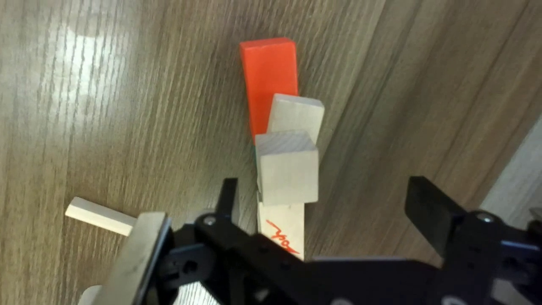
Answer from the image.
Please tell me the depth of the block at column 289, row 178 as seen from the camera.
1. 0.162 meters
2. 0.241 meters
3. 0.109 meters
1
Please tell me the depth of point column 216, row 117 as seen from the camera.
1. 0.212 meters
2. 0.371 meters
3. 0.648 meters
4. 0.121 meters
1
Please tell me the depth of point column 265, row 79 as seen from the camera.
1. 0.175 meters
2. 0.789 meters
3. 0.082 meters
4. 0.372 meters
1
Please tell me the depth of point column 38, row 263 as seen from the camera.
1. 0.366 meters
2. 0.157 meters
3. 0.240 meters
3
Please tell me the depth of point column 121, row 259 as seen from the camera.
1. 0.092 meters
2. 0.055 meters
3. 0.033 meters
1
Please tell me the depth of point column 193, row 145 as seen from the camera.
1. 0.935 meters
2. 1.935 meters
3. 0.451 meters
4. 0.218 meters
4
